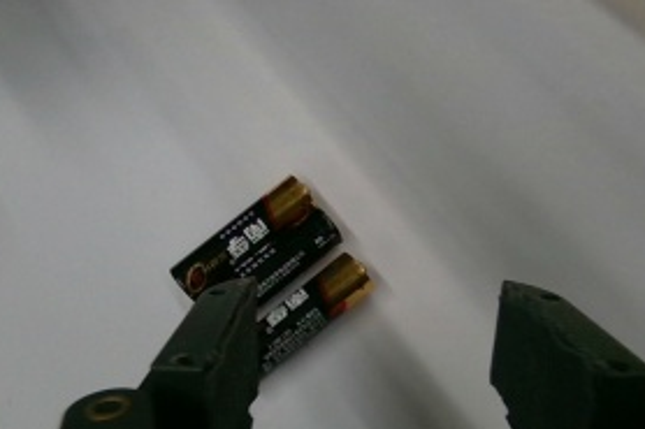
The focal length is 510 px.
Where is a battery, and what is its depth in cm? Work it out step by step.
Position in the image: (335, 291)
Edges: (291, 293), (319, 329)
Size in pixels = √((319 − 291)² + (329 − 293)²) = 46 px
True size ≈ 1.4 cm
Depth = focal length × true size ÷ size in pixels = 510 × 1.4 ÷ 46 = 15.5 cm
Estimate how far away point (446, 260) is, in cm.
15.8
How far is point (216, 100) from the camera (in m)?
0.192
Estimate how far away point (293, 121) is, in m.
0.183
